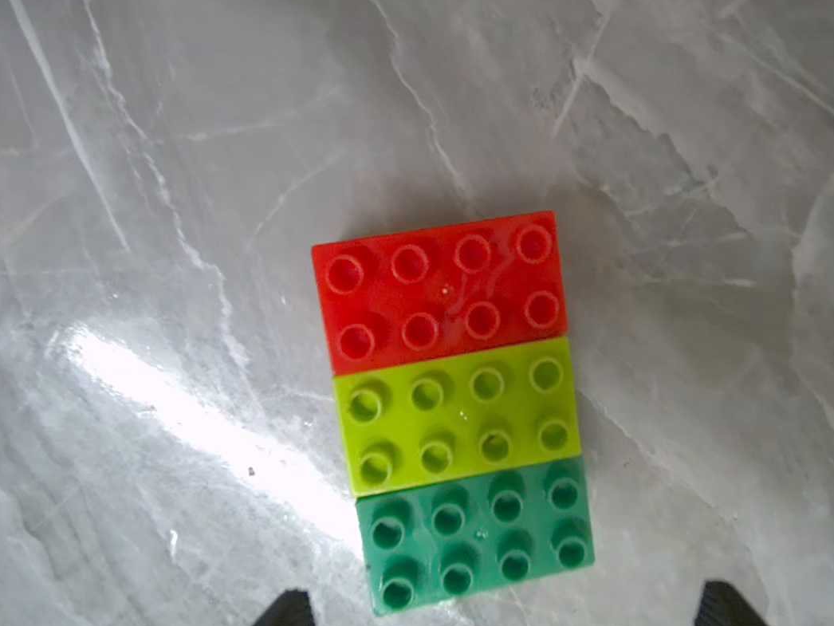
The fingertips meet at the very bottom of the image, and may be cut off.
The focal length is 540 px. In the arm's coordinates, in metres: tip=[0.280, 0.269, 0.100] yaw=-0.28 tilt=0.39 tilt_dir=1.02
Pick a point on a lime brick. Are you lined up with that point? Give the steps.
Lime brick: pixel (450, 419)
Spot straight below the gripper: (473, 494)
Offset right in the image ≈ -0.007 m
Offset up in the image ≈ 0.020 m
Image right, in the arm's axes = (cos(yaw), sin(yaw)) = (cos(-0.28), sin(-0.28)) = (0.961, -0.276)
Image up, in the arm's axes = (-sin(yaw), cos(yaw)) = (0.276, 0.961)
Move = offset right · image right + offset up · image up = -0.007 · (0.961, -0.276) + 0.020 · (0.276, 0.961) = (-0.001, 0.021) m
New position = tip + move = (0.280, 0.269) + (-0.001, 0.021) = (0.279, 0.290) m
Distance to move = √((-0.001)² + 0.021²) = 0.021 m
Lined up (within 0.02 m)? 0.021 ≥ 0.02, so no
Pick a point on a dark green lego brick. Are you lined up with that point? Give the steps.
Dark green lego brick: pixel (487, 531)
Spot straight below the gripper: (473, 494)
Offset right in the image ≈ 0.004 m
Offset up in the image ≈ -0.010 m
Image right, in the arm's axes = (cos(yaw), sin(yaw)) = (cos(-0.28), sin(-0.28)) = (0.961, -0.276)
Image up, in the arm's axes = (-sin(yaw), cos(yaw)) = (0.276, 0.961)
Move = offset right · image right + offset up · image up = 0.004 · (0.961, -0.276) + (-0.010) · (0.276, 0.961) = (0.001, -0.011) m
New position = tip + move = (0.280, 0.269) + (0.001, -0.011) = (0.281, 0.258) m
Distance to move = √(0.001² + (-0.011)²) = 0.011 m
Lined up (within 0.02 m)? 0.011 < 0.02, so yes
